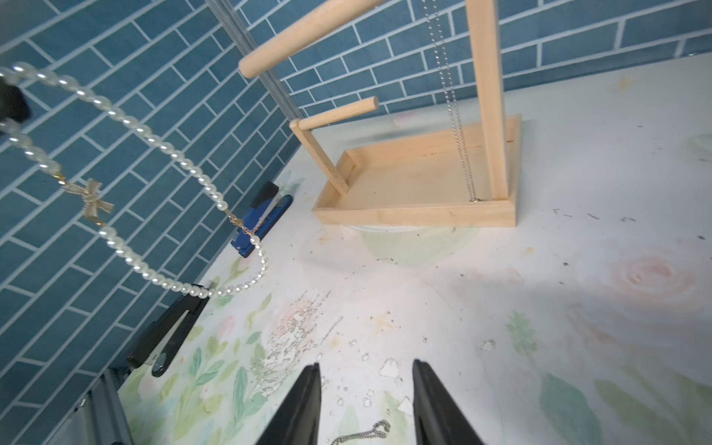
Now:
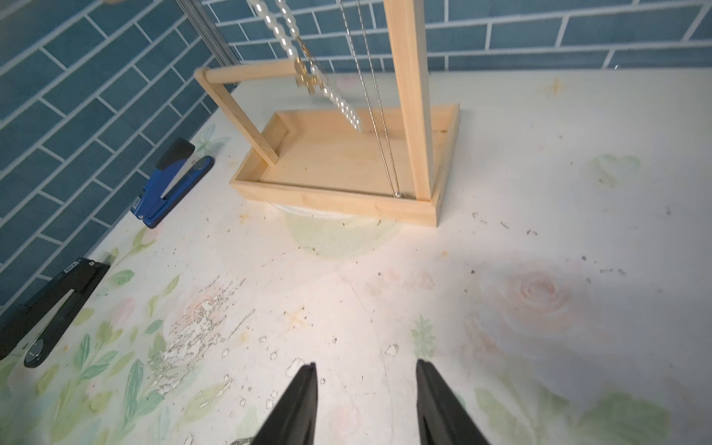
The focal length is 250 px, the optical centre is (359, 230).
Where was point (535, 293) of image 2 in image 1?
[646, 278]
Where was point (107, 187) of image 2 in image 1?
[209, 229]
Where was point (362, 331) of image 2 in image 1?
[452, 329]
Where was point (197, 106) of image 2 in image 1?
[274, 159]
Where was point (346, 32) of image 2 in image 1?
[399, 79]
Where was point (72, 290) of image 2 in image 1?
[187, 311]
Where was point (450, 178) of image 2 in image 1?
[521, 181]
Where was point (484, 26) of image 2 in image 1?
[534, 46]
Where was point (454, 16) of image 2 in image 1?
[503, 45]
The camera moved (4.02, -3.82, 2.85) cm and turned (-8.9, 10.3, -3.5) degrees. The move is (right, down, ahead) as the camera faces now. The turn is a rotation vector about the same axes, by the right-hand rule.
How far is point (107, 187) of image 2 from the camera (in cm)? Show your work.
Match in image 1: (209, 229)
Lens distortion: small
Corrected for the turn = (209, 229) rotated by (8.9, -10.3, 3.5) degrees = (138, 175)
Shift in x = 138 − 107 = 31 px
Pixels from centre = 138 − 359 = -221 px
Depth = (focal length × move right − pixels from centre × move ahead) ÷ shift = (250 × 4.02 − (-221) × 2.85) ÷ 31 = (1005 − (-629.85)) ÷ 31 = 1634.85 ÷ 31 = 52.7 cm
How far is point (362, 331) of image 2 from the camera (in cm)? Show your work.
Match in image 1: (452, 329)
Lens distortion: small, but non-square pixels can throw off triangulation
Depth ≈ 25.7 cm
